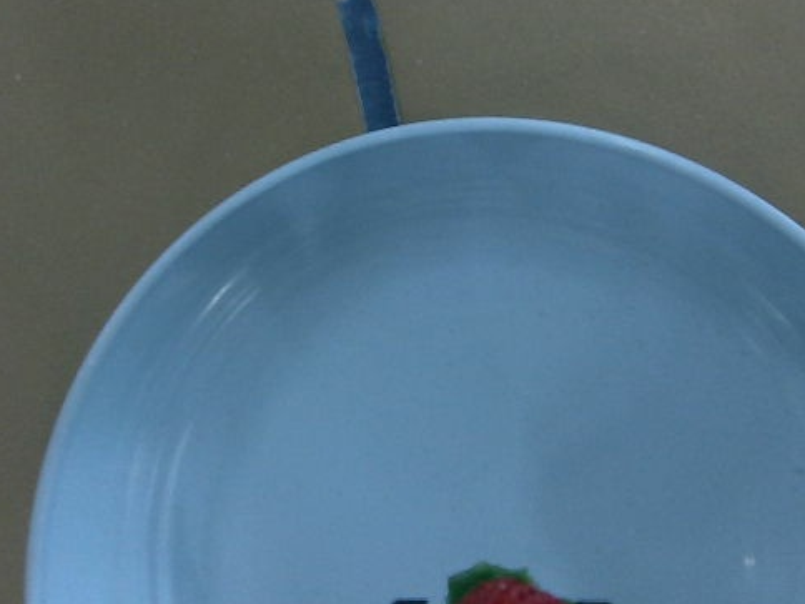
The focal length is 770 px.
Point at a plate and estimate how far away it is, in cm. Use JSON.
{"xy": [453, 345], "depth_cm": 18.3}
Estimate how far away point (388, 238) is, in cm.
18.4
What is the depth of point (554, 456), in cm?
17.7
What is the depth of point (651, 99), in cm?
18.7
